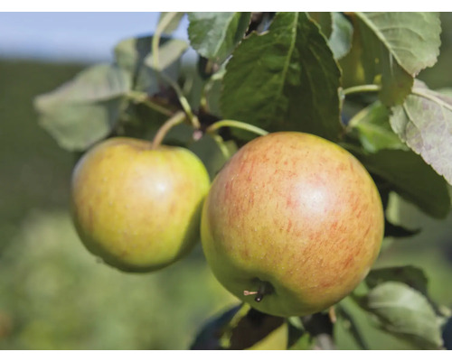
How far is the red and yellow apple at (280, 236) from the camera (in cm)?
28.7
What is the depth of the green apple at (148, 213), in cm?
33.4
